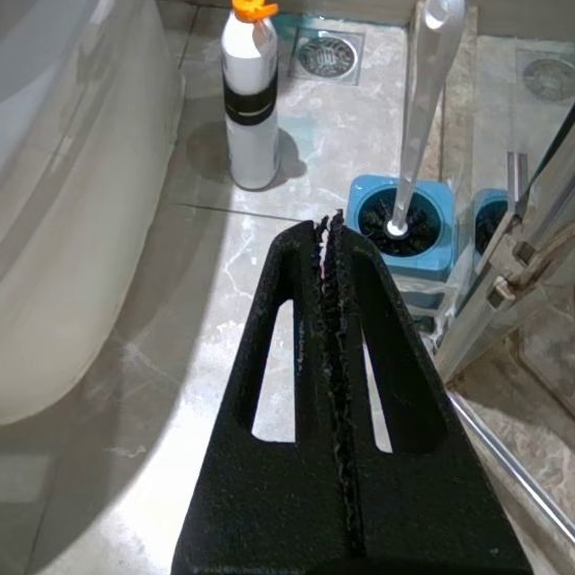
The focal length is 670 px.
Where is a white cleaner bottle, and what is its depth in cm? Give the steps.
Location: (248, 39)
Edge pixels: (223, 89), (276, 89)
Size in the image = 276 - 223 = 53 px
Physical size ≈ 5.3 cm
Distance from the camera = focal length × physical size / size in the image = 670 × 5.3 / 53 = 67.0 cm
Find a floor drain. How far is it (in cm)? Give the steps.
Location: (327, 55)
Edge pixels: (297, 57), (355, 57)
Size in the image = 355 - 297 = 58 px
Physical size ≈ 7.9 cm
Distance from the camera = focal length × physical size / size in the image = 670 × 7.9 / 58 = 91.3 cm
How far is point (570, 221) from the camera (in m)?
0.40
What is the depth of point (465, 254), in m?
0.57
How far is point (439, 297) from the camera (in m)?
0.62
